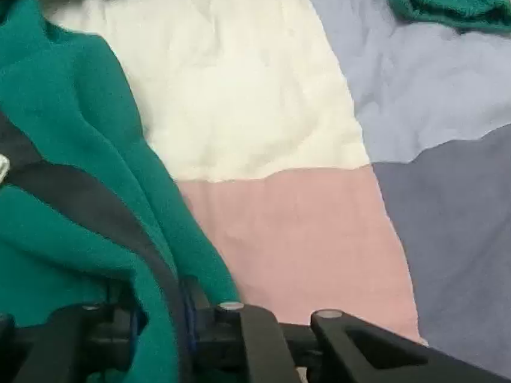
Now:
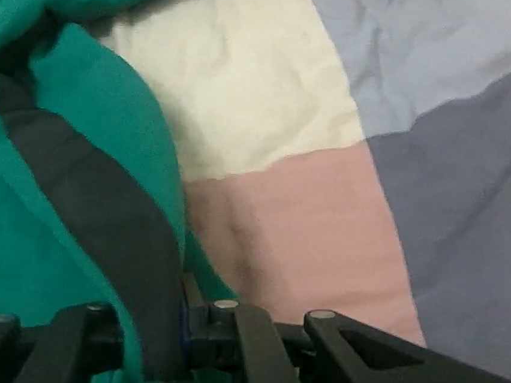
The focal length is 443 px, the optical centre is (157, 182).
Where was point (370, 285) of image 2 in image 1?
[381, 316]
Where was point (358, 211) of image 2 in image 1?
[366, 238]
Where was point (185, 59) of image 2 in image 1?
[170, 42]
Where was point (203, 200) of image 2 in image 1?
[191, 203]
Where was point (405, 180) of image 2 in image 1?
[413, 212]
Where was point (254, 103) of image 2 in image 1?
[248, 105]
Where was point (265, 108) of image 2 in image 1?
[261, 112]
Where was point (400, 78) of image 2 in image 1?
[405, 109]
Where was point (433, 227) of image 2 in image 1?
[441, 263]
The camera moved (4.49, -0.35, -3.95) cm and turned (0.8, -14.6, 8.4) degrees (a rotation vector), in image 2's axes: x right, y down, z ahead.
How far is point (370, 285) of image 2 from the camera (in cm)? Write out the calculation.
Match in image 1: (381, 316)
Lens distortion: too large to triangulate
Depth by eye ≈ 16.7 cm
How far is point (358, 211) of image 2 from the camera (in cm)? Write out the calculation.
Match in image 1: (366, 238)
Lens distortion: too large to triangulate
Depth by eye ≈ 19.0 cm
